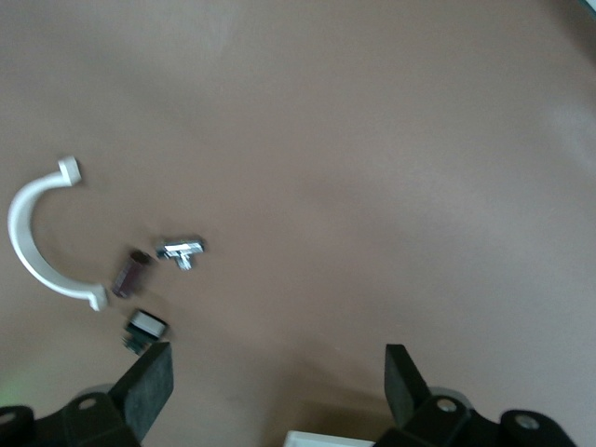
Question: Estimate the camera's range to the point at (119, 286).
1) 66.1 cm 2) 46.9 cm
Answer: 2

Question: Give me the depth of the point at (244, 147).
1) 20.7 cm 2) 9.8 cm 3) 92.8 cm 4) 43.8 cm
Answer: 4

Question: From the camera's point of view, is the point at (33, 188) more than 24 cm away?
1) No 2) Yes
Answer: 2

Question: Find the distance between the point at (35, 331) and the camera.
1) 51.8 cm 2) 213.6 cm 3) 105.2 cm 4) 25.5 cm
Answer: 1

